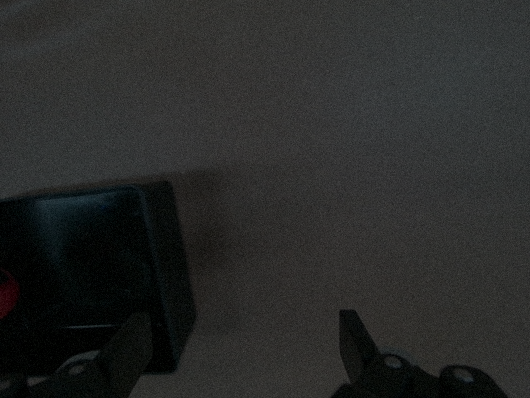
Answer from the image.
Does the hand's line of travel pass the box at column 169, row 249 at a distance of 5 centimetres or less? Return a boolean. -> false
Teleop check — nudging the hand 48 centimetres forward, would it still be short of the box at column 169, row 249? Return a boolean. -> false
